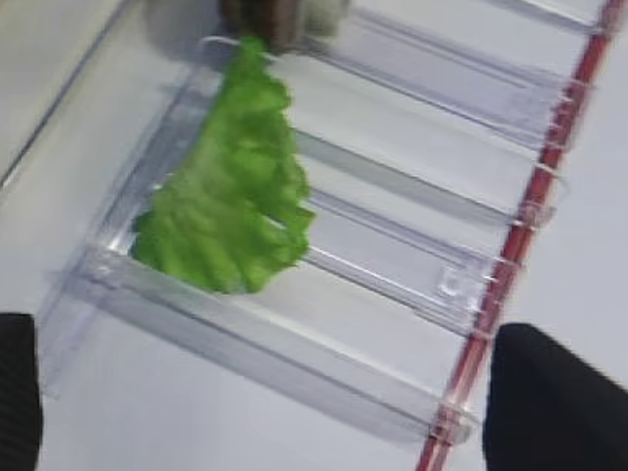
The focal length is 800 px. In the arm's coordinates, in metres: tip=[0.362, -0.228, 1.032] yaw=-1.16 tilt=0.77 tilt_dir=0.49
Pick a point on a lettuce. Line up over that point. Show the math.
Lettuce: at (228, 223)
Where the gripper would land: (310, 462)
Gap right in the picture: about -0.031 m
Gap up in the picture: about 0.090 m
Picture right, in the arm's axes = (cos(yaw), sin(yaw)) = (cos(-1.16), sin(-1.16)) = (0.399, -0.917)
Picture up, in the arm's axes = (-sin(yaw), cos(yaw)) = (0.917, 0.399)
Move = gap right * picture right + gap up * picture up = -0.031 * (0.399, -0.917) + 0.090 * (0.917, 0.399) = (0.070, 0.064) m
Goal = tip + move = (0.362, -0.228) + (0.070, 0.064) = (0.432, -0.164) m
Distance to move = sqrt(0.070^2 + 0.064^2) = 0.095 m
Lined up to begin with (within 0.02 m)? 0.095 >= 0.02, so no
